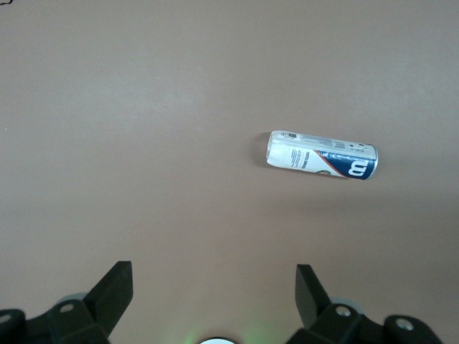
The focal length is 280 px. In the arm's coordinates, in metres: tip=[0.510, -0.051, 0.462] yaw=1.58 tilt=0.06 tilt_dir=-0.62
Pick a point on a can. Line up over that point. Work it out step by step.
Can: at (294, 150)
Going straight down, the gripper lands at: (234, 174)
Error right in the picture ≈ 0.121 m
Error up in the picture ≈ 0.055 m
Picture right, in the arm's axes = (cos(yaw), sin(yaw)) = (cos(1.58), sin(1.58)) = (-0.009, 1.000)
Picture up, in the arm's axes = (-sin(yaw), cos(yaw)) = (-1.000, -0.009)
Move = error right × picture right + error up × picture up = 0.121 × (-0.009, 1.000) + 0.055 × (-1.000, -0.009) = (-0.056, 0.121) m
Target = tip + move = (0.510, -0.051) + (-0.056, 0.121) = (0.454, 0.070) m
Length of the move = √((-0.056)² + 0.121²) = 0.133 m
Already lined up (within 0.02 m)? 0.133 ≥ 0.02, so no
